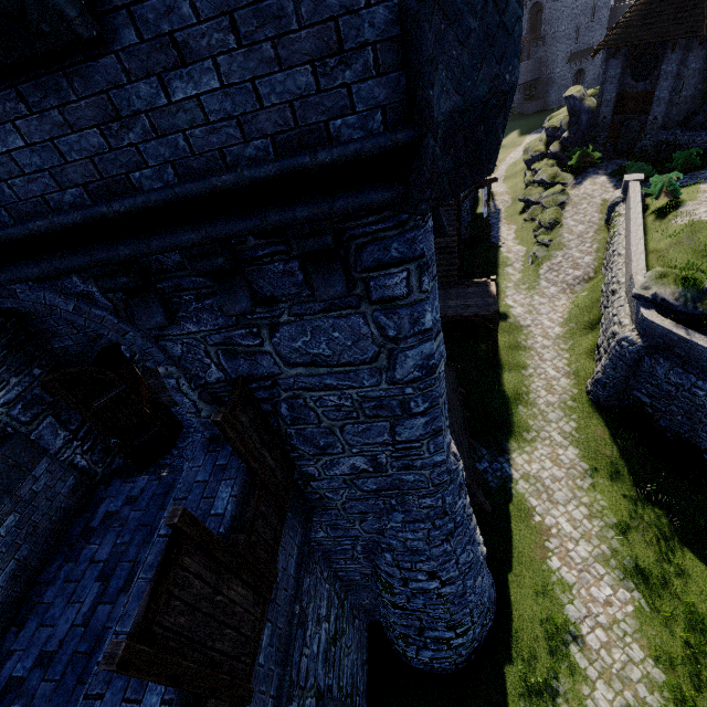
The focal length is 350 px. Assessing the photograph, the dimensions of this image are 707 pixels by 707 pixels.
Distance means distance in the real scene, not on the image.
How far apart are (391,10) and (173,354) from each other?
3913 mm

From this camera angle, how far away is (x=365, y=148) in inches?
90.5

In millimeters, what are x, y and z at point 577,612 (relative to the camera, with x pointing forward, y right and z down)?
(11305, 7154, 8284)

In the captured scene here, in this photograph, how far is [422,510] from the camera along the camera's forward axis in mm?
6590

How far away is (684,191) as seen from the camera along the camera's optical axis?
2080 cm

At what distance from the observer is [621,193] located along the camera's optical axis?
75.4 feet

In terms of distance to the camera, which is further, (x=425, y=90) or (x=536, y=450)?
(x=536, y=450)

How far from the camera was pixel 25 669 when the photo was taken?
14.7ft

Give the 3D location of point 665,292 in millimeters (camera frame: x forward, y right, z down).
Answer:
(13422, 11849, -2328)

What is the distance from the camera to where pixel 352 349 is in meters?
4.15

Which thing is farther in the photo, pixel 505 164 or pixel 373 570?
pixel 505 164

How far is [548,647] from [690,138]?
32.4 meters

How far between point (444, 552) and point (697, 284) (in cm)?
1364

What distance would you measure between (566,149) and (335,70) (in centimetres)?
3793

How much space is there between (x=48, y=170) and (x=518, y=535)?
15910mm

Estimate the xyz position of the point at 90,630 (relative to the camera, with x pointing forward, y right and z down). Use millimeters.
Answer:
(4664, -3476, 3651)

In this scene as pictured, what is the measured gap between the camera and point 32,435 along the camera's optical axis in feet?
18.3

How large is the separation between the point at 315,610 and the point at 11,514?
5.92 m

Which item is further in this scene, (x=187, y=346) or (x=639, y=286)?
(x=639, y=286)

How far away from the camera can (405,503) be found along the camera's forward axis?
21.3 ft

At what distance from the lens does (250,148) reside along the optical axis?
2391 millimetres

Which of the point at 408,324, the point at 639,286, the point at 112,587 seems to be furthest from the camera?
the point at 639,286

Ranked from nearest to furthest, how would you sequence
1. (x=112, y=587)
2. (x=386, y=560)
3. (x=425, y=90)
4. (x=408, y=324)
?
1. (x=425, y=90)
2. (x=408, y=324)
3. (x=112, y=587)
4. (x=386, y=560)
